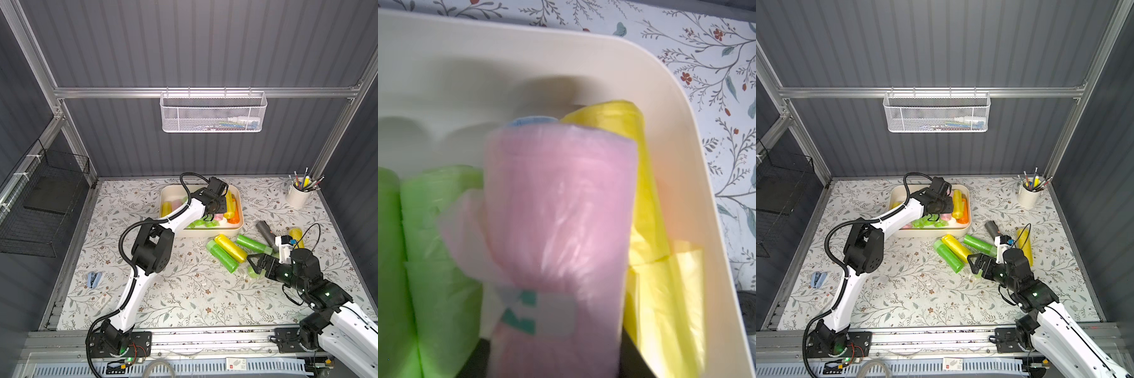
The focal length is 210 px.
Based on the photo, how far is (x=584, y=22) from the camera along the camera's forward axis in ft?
0.691

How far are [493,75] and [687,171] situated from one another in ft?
0.414

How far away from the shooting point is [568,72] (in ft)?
0.424

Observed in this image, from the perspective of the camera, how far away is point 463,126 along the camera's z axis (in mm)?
147

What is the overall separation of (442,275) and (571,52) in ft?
0.409

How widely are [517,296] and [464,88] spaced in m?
0.116

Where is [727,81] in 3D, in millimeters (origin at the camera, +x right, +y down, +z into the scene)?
(195, -124, 273)

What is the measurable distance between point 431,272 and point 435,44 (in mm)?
98

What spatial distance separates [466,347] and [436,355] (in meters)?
0.012

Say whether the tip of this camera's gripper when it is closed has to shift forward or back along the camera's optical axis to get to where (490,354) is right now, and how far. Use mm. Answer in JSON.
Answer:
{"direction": "back", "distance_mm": 33}

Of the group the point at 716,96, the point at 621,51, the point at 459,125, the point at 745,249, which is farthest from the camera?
the point at 716,96

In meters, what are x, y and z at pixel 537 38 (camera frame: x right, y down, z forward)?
(-0.015, -0.069, 0.103)

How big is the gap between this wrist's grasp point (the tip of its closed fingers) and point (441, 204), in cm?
7.0

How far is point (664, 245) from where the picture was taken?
99mm

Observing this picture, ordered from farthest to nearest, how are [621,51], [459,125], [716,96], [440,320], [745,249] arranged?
[716,96]
[745,249]
[459,125]
[621,51]
[440,320]

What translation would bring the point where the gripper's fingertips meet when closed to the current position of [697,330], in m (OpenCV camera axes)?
(0.064, 0.008, 0.003)

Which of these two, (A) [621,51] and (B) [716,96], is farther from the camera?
(B) [716,96]

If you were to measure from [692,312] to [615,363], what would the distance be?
5.4 centimetres

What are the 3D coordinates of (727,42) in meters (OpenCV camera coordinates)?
(0.204, -0.176, 0.286)

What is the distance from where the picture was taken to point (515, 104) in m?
0.150

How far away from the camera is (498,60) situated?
0.111m

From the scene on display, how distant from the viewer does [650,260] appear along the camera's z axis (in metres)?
0.092

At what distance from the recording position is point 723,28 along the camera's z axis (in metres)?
0.288

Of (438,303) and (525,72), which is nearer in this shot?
(438,303)

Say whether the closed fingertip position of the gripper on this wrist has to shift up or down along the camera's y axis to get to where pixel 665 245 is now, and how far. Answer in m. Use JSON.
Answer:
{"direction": "up", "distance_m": 0.027}

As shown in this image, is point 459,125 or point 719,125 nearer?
point 459,125

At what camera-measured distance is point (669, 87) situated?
0.129 m
